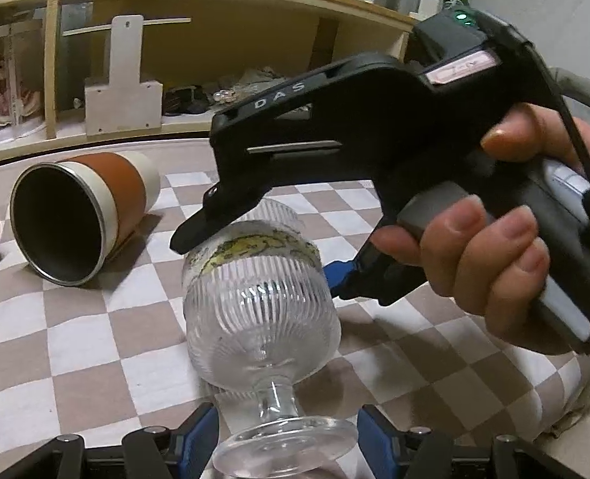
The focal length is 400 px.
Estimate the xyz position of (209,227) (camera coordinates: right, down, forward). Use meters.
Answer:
(-0.037, -0.006, 0.174)

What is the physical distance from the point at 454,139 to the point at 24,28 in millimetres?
697

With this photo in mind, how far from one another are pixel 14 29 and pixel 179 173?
1.512 ft

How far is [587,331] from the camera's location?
10.5cm

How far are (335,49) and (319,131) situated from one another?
3.268ft

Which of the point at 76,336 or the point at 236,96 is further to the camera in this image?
the point at 236,96

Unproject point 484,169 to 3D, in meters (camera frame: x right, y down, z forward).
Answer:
(0.072, -0.030, 0.141)

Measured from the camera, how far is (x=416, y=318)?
0.270 meters

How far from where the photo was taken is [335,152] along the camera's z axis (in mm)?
151

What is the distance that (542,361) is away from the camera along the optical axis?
25.7 centimetres

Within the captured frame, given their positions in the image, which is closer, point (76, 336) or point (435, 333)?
point (76, 336)

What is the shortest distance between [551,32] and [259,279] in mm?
1099

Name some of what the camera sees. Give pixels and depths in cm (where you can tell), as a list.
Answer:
- ribbed glass goblet (263, 314)
- brown-and-cream tumbler (80, 218): 26.4 cm

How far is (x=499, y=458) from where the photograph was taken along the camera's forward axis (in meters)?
0.074

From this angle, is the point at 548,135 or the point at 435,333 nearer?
the point at 548,135

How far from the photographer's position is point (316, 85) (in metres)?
0.134

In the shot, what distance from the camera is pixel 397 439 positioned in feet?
0.309

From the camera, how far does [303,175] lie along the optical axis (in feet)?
0.519
